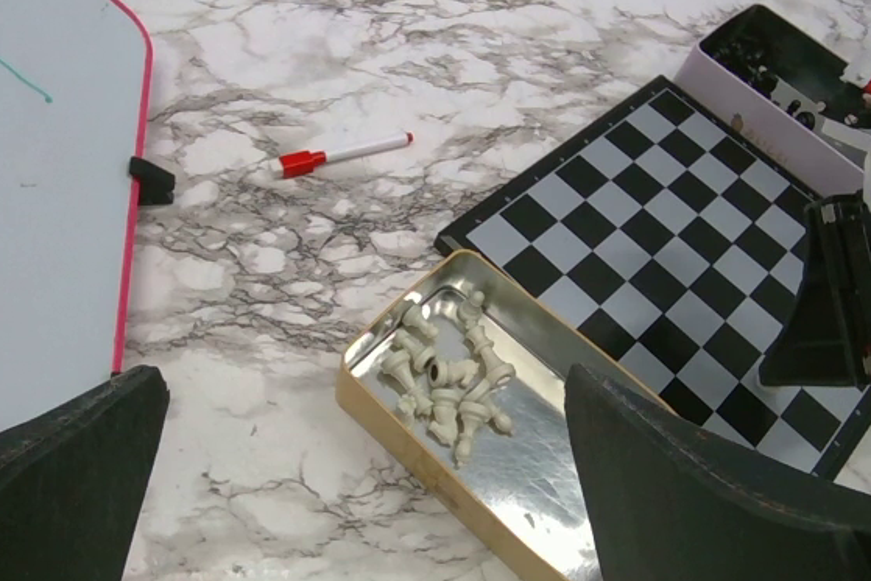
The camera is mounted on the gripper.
Which do the jaws come closer to, the shallow rectangular tin located at column 511, row 492 or the red-capped marker?
(1) the shallow rectangular tin (2) the red-capped marker
(1) the shallow rectangular tin
How far ahead, along the approach direction, is the chequered board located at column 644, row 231 from the gripper fingers?
(1) 7 in (2) 10 in
(2) 10 in
What's the sideways correction so the jaws line up with the chequered board?
(1) 7 in to the right (2) 7 in to the left
(1) 7 in to the right
